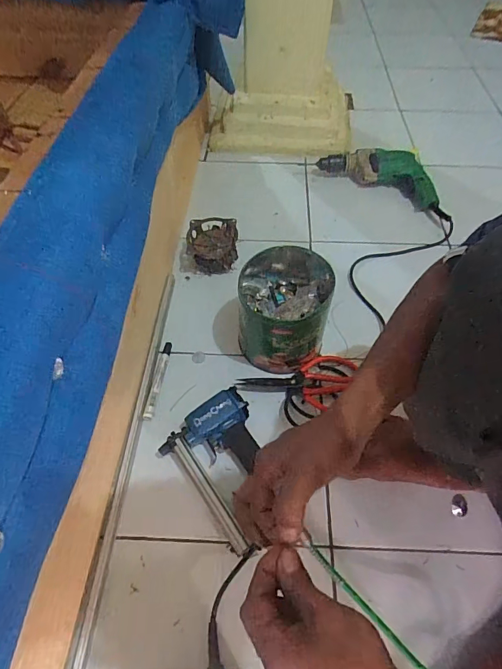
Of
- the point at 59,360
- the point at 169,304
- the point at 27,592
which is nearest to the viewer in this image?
the point at 27,592

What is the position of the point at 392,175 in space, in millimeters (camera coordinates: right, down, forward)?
(316, -355, 911)

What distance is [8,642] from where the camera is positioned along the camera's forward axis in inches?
11.49

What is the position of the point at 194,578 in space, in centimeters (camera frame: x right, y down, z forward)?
(-7.3, 31.3, 52.1)

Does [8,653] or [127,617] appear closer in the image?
[8,653]

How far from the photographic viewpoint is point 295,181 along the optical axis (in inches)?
40.05

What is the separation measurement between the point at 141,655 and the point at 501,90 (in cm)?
146.1

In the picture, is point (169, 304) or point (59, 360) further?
point (169, 304)

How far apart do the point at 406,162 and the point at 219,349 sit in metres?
0.60

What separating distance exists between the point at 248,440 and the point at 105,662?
0.30 metres

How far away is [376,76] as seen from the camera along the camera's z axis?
1213 millimetres

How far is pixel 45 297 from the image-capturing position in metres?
0.39

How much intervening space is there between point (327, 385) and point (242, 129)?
0.71 metres

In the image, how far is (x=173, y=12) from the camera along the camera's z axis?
0.69 m

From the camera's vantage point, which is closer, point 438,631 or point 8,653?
point 8,653

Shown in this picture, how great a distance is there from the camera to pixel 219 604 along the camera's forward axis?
1.651 ft

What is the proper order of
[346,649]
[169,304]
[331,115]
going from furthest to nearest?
[331,115]
[169,304]
[346,649]

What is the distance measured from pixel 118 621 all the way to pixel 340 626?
33.6 centimetres

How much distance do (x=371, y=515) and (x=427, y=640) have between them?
0.472 feet

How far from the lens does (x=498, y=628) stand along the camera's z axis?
1.569ft

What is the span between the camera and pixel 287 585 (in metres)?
0.32

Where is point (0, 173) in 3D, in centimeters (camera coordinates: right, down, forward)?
(-30.0, -19.3, 48.8)

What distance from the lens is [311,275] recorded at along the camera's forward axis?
0.73 m
